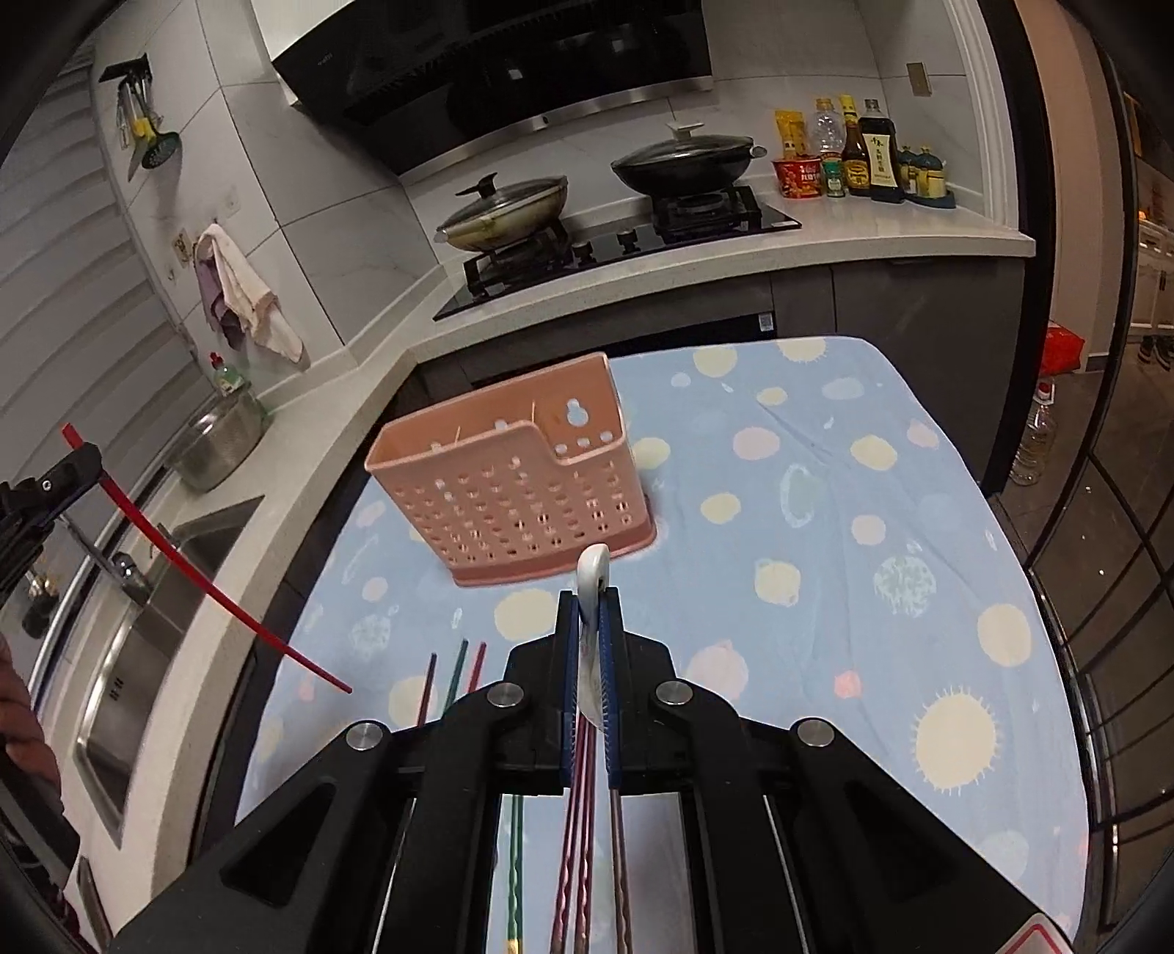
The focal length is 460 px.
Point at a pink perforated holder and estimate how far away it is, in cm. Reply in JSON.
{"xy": [515, 475], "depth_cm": 30.5}
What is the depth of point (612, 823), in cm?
21.7
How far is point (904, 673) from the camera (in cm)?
22.0
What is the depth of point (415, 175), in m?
0.981
